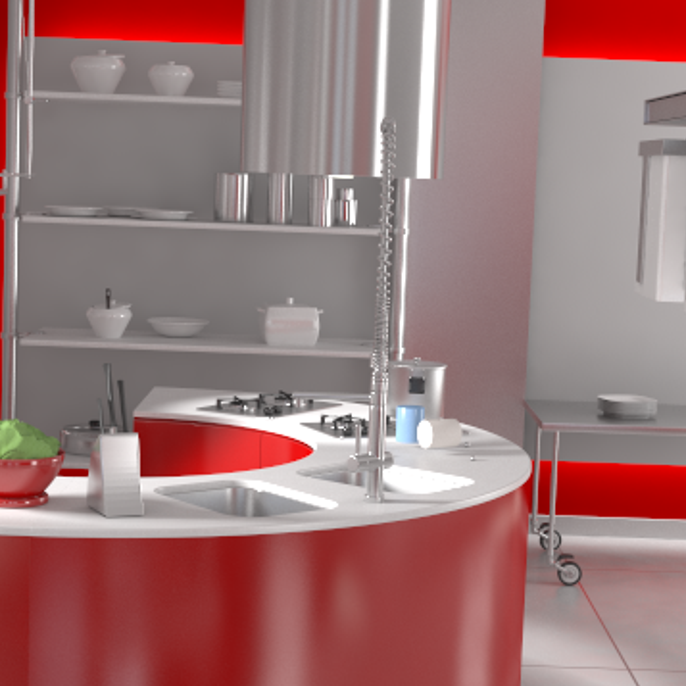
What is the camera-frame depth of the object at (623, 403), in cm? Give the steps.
Opposite edges: (597, 401), (657, 404)
Real span across the line of sight ≈ 25.3 cm
Span in pixels = sqrt((657 - 597)^2 + (404 - 401)^2) = 60 px
Focal length ≈ 1700 px
Depth = focal length * real span / span in pixels = 1700 * 25.3 / 60 = 716.8 cm
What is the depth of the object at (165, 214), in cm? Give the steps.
Opposite edges: (131, 212), (191, 216)
Real span across the line of sight ≈ 25.3 cm
Span in pixels = sqrt((191 - 131)^2 + (216 - 212)^2) = 60 px
Depth = focal length * real span / span in pixels = 1700 * 25.3 / 60 = 716.8 cm
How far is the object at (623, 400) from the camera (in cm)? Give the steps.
Opposite edges: (597, 400), (656, 402)
Real span across the line of sight ≈ 24.8 cm
Span in pixels = sqrt((656 - 597)^2 + (402 - 400)^2) = 59 px
Depth = focal length * real span / span in pixels = 1700 * 24.8 / 59 = 714.6 cm
